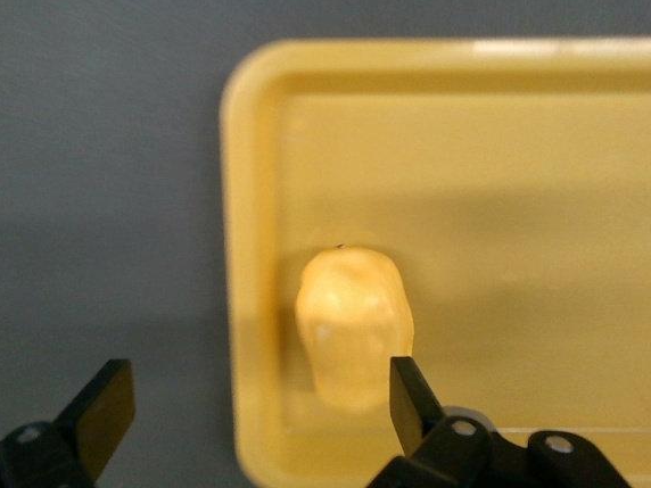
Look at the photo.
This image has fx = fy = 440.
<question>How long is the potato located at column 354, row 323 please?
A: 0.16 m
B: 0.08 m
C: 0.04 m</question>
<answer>B: 0.08 m</answer>
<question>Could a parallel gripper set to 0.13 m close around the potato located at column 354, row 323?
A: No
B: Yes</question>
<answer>B: Yes</answer>
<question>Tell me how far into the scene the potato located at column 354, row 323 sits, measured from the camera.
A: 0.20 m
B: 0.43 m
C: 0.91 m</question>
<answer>A: 0.20 m</answer>
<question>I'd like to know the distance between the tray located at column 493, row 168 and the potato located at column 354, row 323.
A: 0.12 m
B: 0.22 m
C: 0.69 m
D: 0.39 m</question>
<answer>A: 0.12 m</answer>
